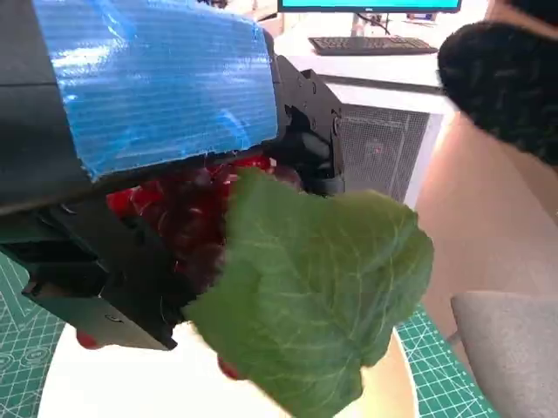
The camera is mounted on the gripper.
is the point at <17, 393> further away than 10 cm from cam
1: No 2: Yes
2: Yes
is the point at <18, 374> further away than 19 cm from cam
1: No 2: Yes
2: Yes
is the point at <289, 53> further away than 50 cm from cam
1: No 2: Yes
2: Yes
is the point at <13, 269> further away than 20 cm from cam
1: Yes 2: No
1: Yes
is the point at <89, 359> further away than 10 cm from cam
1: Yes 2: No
1: Yes
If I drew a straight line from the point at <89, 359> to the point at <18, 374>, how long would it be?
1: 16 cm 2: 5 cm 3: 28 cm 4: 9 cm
4: 9 cm
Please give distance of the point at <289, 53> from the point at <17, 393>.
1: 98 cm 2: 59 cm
1: 98 cm
